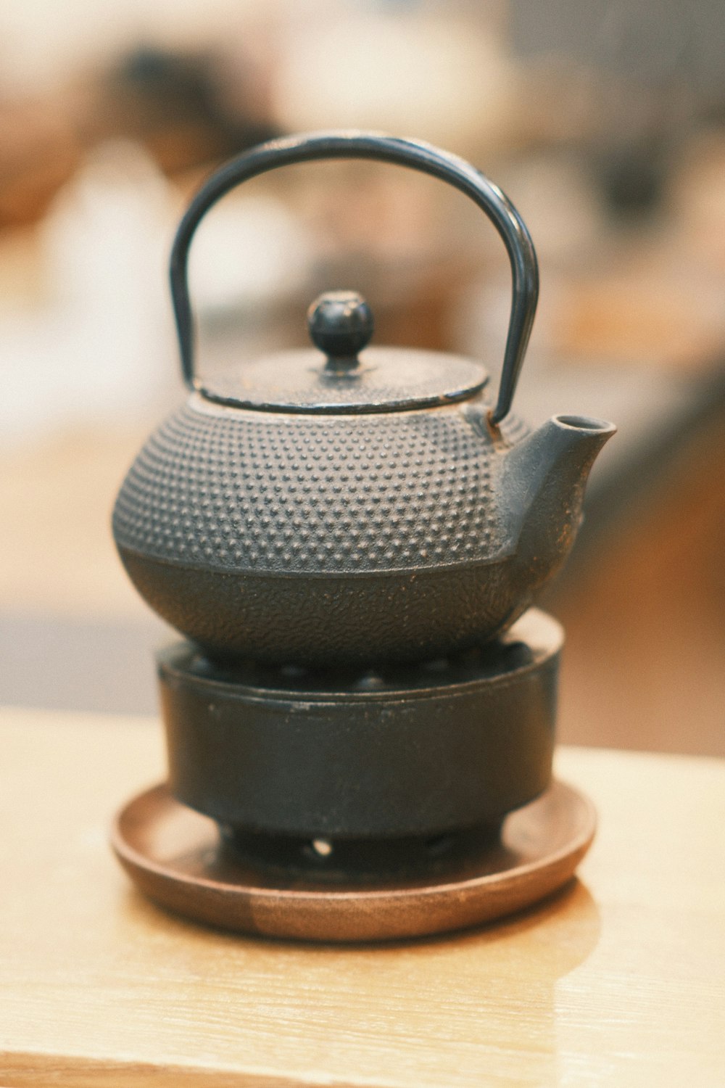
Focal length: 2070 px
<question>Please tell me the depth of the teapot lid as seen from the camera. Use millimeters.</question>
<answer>About 664 mm</answer>
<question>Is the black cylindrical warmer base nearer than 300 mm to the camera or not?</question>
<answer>No</answer>
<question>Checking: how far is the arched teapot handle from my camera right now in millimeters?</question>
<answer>About 648 mm</answer>
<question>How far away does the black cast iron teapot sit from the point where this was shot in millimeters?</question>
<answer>About 621 mm</answer>
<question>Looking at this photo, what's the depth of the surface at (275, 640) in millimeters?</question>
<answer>About 634 mm</answer>
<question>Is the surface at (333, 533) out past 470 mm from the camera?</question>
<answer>Yes</answer>
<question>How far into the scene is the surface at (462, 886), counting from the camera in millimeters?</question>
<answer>About 638 mm</answer>
